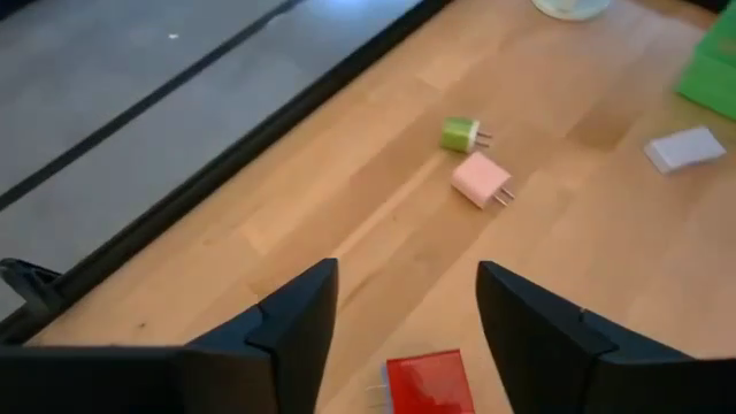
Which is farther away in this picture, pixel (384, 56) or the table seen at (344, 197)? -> Comparing the table seen at (344, 197) and pixel (384, 56), the more distant object is pixel (384, 56).
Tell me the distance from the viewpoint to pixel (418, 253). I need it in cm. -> Looking through the camera, pixel (418, 253) is about 36.2 cm away.
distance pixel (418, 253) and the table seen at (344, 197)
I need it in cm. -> Measured point to point, pixel (418, 253) and the table seen at (344, 197) are 9.8 cm apart.
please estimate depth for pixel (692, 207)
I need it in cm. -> Pixel (692, 207) appears at a camera distance of 36.9 cm.
